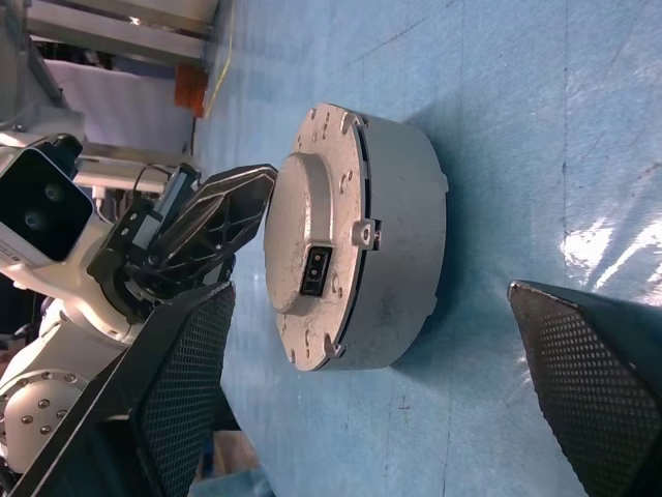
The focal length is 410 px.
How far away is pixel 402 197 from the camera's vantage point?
114 mm

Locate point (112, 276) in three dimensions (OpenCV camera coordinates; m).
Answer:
(-0.097, 0.013, 0.184)

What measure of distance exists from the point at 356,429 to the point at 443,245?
9.8cm

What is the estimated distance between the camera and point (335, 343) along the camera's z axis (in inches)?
4.59

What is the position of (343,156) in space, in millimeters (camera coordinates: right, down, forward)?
(5, -27, 121)

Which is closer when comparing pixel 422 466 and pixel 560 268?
pixel 560 268

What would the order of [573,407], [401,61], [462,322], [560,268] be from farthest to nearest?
[401,61] → [462,322] → [560,268] → [573,407]

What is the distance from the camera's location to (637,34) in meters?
0.082

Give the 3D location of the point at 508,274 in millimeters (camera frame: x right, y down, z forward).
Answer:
(47, 7, 106)

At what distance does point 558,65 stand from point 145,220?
6.57 inches

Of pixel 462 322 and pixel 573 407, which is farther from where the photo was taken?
pixel 462 322

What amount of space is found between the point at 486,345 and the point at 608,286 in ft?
0.110

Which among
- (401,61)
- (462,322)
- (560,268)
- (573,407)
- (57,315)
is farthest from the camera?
(57,315)

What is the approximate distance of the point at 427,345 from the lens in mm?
131

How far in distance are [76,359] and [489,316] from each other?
0.715ft

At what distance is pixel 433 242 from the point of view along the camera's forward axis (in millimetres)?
116

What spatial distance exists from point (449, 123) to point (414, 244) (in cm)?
4.5

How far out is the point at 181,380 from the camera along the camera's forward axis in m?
0.070

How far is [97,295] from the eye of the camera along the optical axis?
0.639 ft

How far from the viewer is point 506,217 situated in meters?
0.108

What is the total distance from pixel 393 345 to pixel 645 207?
7.1 cm

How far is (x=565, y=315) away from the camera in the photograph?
77mm

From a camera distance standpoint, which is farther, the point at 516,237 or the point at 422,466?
the point at 422,466
